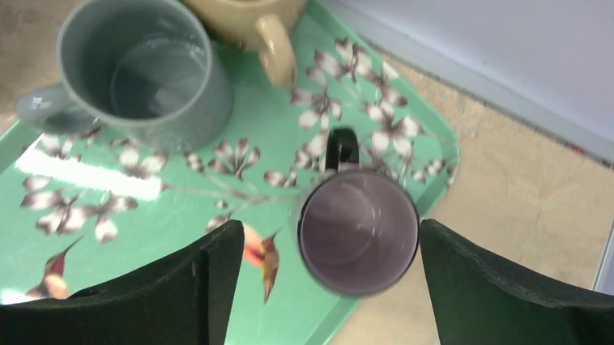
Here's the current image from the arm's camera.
is the green flowered tray at (112,198) on the right or left of the robot hand in this shot? Answer: Left
The gripper won't move. Which way, right or left in this image, does the mug at (146,84) have to travel to get in line with it? Answer: Right
To head to the mug at (146,84), should the green flowered tray at (112,198) move down or up in the image? Answer: Up
Does a forward move of 70 mm take the gripper's fingertips past the green flowered tray at (112,198)? Answer: No
